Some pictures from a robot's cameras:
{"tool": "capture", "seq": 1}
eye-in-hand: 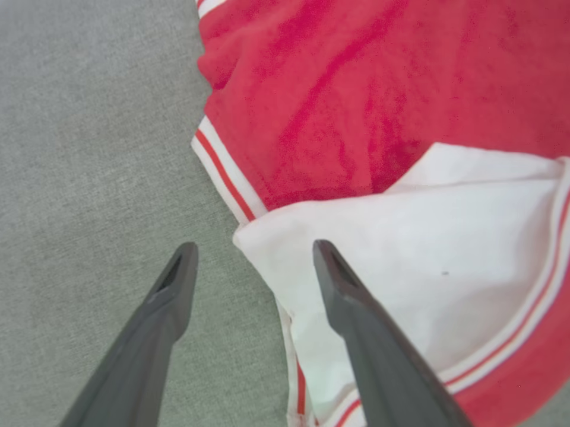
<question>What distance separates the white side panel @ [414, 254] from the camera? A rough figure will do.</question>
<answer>~5 inches.</answer>
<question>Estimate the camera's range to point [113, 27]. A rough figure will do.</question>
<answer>~6 inches.</answer>
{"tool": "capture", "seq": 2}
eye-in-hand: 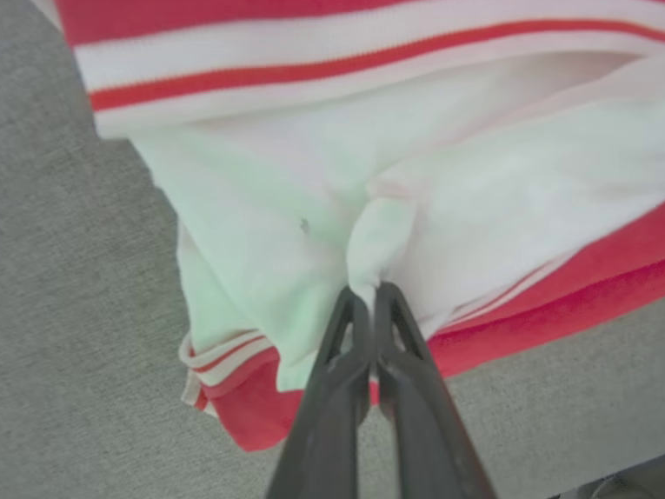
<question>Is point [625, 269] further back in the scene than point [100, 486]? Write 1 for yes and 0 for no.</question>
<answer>0</answer>
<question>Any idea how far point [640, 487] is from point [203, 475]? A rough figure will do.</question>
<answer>~17 inches.</answer>
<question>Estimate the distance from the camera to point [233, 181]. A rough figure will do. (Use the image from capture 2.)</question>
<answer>~5 inches.</answer>
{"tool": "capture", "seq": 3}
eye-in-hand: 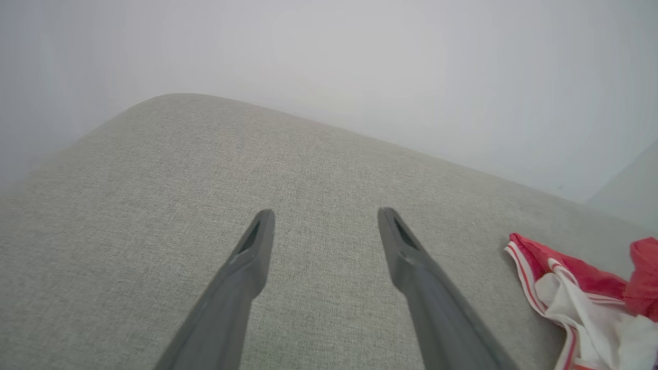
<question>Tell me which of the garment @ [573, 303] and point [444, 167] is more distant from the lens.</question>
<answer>Point [444, 167].</answer>
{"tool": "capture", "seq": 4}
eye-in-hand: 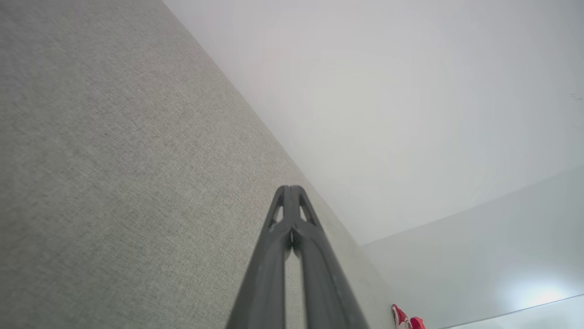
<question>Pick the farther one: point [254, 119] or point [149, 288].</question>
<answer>Point [254, 119].</answer>
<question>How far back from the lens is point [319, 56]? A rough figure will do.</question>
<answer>~20 inches.</answer>
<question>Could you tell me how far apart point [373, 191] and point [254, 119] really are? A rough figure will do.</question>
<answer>~19 inches.</answer>
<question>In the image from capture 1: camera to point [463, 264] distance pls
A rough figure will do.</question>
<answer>~5 inches.</answer>
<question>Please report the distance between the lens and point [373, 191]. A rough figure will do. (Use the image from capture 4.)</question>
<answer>~28 inches.</answer>
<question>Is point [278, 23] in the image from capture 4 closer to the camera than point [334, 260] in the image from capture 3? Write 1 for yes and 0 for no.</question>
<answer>0</answer>
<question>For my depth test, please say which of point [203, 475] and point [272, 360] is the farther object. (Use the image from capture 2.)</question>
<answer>Point [203, 475].</answer>
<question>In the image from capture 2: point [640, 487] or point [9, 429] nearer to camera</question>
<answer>Point [9, 429].</answer>
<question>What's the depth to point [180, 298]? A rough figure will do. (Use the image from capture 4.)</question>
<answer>~6 inches.</answer>
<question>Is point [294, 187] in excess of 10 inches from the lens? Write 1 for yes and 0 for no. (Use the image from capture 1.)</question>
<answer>0</answer>
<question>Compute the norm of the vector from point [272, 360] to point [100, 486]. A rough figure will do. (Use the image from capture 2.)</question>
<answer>~4 inches.</answer>
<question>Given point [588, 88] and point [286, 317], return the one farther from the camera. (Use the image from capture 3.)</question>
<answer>Point [588, 88].</answer>
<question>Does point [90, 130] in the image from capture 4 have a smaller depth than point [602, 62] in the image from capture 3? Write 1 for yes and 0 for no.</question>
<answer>1</answer>
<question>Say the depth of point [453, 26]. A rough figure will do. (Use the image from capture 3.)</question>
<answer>~18 inches.</answer>
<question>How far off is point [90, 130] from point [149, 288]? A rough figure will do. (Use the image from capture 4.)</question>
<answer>~5 inches.</answer>
